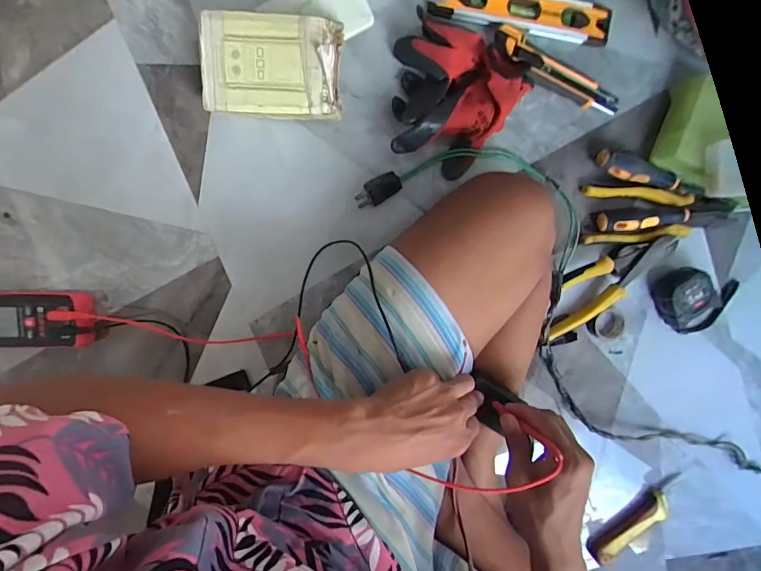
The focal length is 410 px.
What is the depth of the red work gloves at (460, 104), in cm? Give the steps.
Edges: (479, 31), (398, 153)
Physical size across the view ≈ 16.0 cm
Size in the image = sqrt((479 - 398)^2 + (153 - 31)^2) = 146 px
Depth = focal length * physical size / size in the image = 410 * 16.0 / 146 = 44.9 cm
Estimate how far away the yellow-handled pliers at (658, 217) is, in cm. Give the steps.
Edges: (589, 214), (731, 211)
Physical size across the view ≈ 16.8 cm
Size in the image = sqrt((731 - 589)^2 + (214 - 211)^2) = 142 px
Depth = focal length * physical size / size in the image = 410 * 16.8 / 142 = 48.5 cm
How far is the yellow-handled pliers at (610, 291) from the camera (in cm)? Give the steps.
Edges: (550, 343), (675, 236)
Physical size across the view ≈ 19.9 cm
Size in the image = sqrt((675 - 550)^2 + (343 - 236)^2) = 165 px
Depth = focal length * physical size / size in the image = 410 * 19.9 / 165 = 49.4 cm
